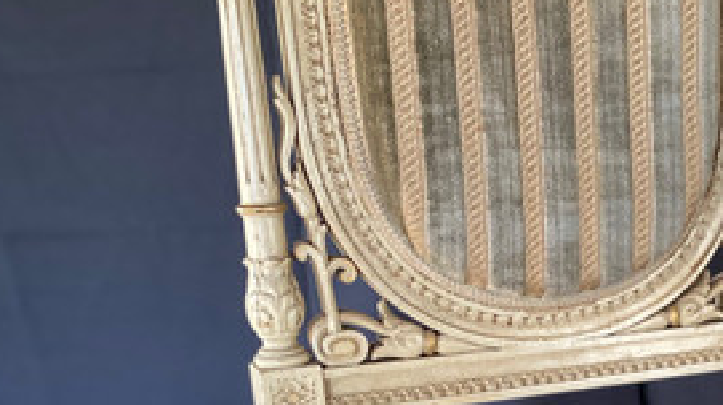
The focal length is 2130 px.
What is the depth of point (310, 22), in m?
1.291
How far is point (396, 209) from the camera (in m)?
1.338
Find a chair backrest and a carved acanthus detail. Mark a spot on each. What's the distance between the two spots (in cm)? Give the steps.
Chair backrest: at (502, 75), depth ~ 133.7 cm
Carved acanthus detail: at (334, 267), depth ~ 133.8 cm
Difference in the image plane ~ 16.0 cm
Depth difference = 133.8 - 133.7 = 0.1 cm
Distance = sqrt(difference in the image plane**2 + depth difference**2) = sqrt(16.0**2 + 0.1**2) = 16.0 cm
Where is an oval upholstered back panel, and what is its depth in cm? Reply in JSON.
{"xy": [529, 38], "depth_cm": 133.7}
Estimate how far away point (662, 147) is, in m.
1.389
